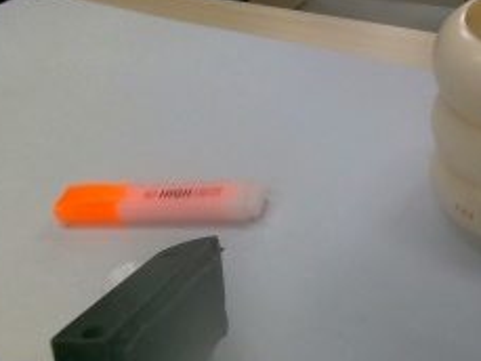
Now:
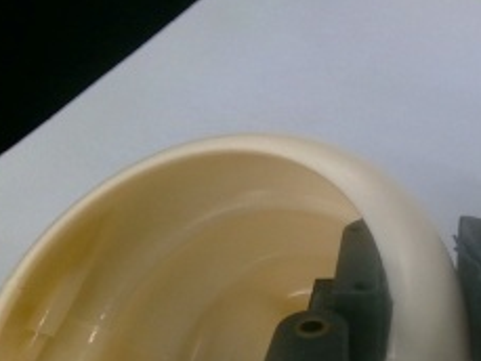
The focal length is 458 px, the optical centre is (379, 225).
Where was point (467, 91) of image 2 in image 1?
[117, 72]
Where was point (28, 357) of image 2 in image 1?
out of view
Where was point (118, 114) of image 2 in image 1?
out of view
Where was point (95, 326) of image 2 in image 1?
out of view
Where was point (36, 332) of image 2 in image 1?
out of view
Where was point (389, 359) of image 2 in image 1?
out of view
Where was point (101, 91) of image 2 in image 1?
out of view
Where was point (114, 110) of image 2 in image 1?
out of view
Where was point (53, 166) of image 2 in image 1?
out of view
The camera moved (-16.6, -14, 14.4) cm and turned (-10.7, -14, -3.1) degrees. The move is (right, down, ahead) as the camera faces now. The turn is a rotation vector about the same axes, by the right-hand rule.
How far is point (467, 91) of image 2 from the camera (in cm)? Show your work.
Same point in image 1: (117, 72)
Lens distortion: small
Corrected for the turn = (117, 72) rotated by (10.7, 14, 3.1) degrees = (245, -20)
Shift in x = 245 - 467 = -222 px
Pixels from centre = 245 - 379 = -134 px
Depth = (focal length × move right - pixels from centre × move ahead) / shift = (458 × (-16.6) - (-134) × 14.4) / (-222) = (-7602.8 - (-1929.6)) / (-222) = -5673.2 / (-222) = 25.6 cm
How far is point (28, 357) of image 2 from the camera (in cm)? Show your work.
Same point in image 1: out of view, so can't triangulate
Depth by eye ≈ 12.3 cm
